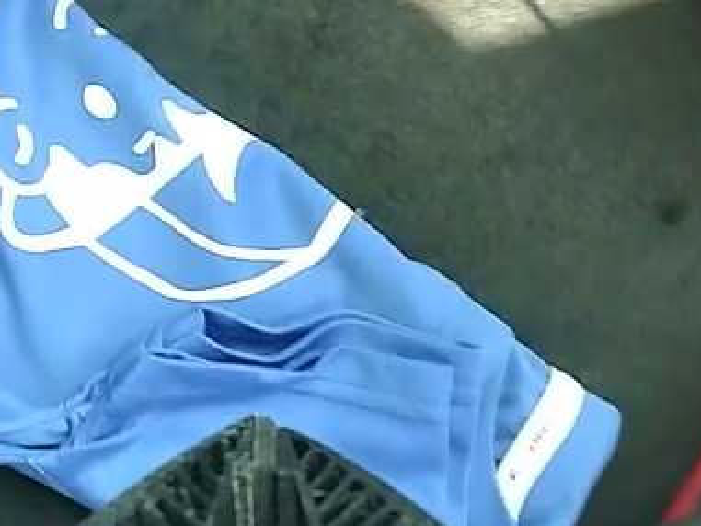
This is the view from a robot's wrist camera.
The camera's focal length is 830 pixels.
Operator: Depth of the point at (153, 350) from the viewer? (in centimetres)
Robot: It's 25.8 cm away.
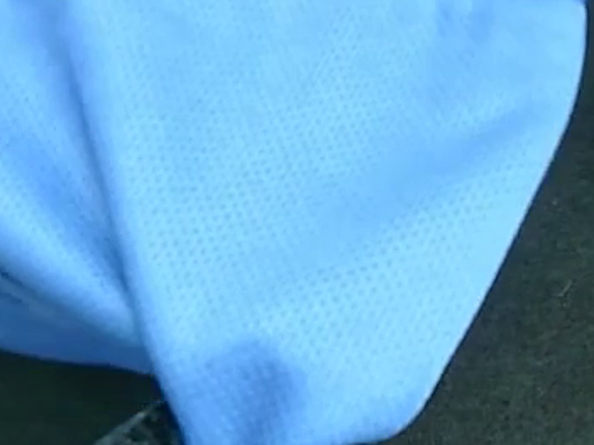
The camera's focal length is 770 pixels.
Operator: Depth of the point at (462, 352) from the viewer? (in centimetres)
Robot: It's 19.4 cm away.
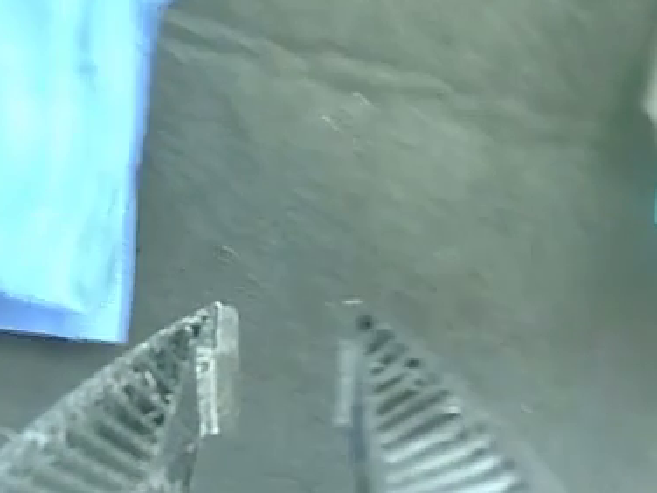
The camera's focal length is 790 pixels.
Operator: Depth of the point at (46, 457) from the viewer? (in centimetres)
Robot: It's 9.2 cm away.
